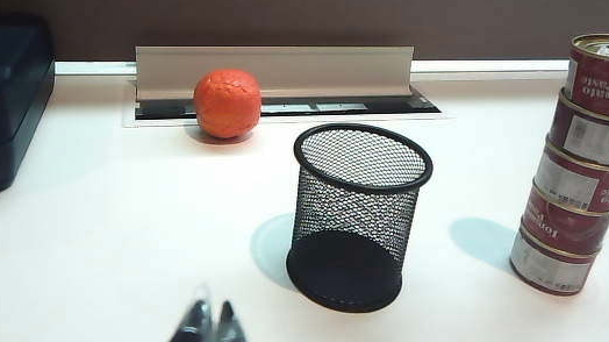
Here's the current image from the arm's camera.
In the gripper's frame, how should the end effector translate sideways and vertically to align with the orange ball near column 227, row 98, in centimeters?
To line the gripper up with the orange ball near column 227, row 98 in its own frame, it should move 2.9 cm left and 16.1 cm down.
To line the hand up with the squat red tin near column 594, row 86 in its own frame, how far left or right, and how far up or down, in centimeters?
It's 20.6 cm right and 6.2 cm down in the gripper's frame.
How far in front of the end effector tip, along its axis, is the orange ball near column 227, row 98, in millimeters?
Around 394 mm to go.
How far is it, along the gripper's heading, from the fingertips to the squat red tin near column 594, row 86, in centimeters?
About 22.2 cm.
